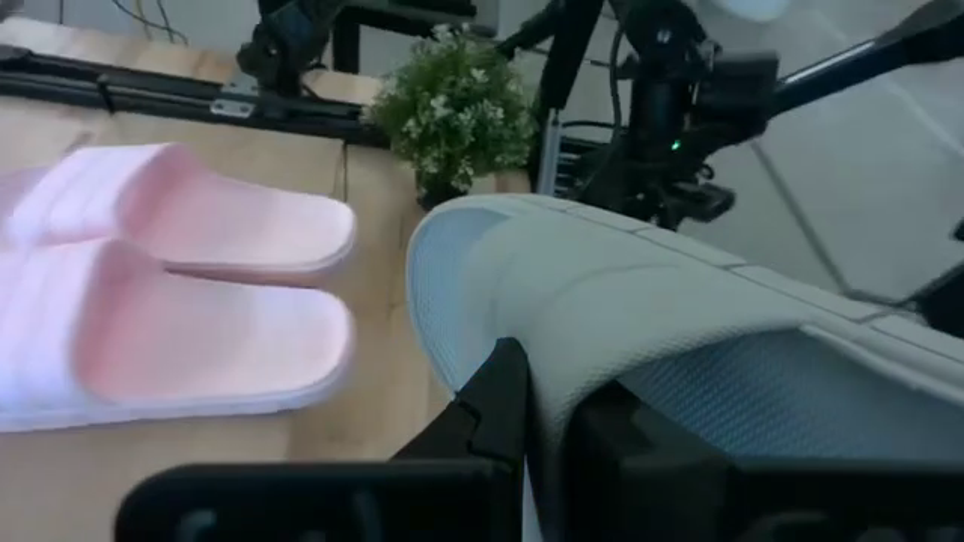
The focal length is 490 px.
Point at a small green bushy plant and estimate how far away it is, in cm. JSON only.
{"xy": [451, 110], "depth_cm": 52.1}
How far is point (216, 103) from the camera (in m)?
0.649
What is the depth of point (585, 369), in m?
0.079
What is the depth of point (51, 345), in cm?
26.4
